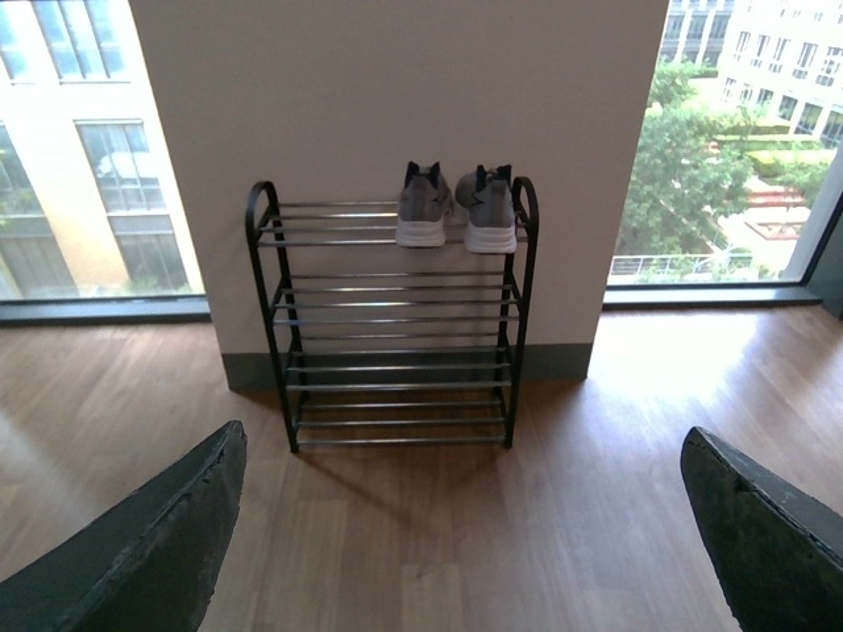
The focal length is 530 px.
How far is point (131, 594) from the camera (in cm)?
6.6
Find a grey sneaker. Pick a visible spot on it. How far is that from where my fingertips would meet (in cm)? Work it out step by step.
Where the fingertips would meet: pixel (463, 440), depth: about 10.0 cm
Grey sneaker: pixel (484, 191), depth: about 83.9 cm
Forward = object depth - fingertip depth = 83.9 - 10.0 = 73.9 cm
Right of the fingertips: about 9.1 cm
Down from the fingertips: about -23.2 cm
Distance = sqrt(forward^2 + right^2 + down^2) = sqrt(73.9^2 + 9.1^2 + (-23.2)^2) = 78.0 cm
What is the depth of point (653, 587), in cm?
86.4
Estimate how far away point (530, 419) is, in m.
1.188
